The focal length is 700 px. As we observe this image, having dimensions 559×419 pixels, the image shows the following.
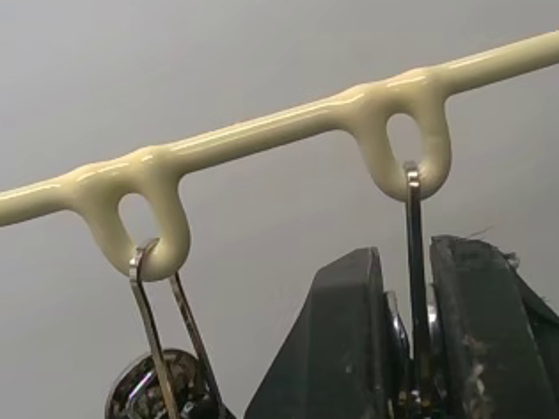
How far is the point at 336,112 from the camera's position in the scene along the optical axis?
4.45 inches

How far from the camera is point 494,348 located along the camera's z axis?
71 millimetres

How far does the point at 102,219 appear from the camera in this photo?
0.374ft

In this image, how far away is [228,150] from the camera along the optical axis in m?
0.11

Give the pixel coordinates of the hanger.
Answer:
(270,126)

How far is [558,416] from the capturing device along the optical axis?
6.3 centimetres

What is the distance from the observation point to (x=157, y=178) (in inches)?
4.37

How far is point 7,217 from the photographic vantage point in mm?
122
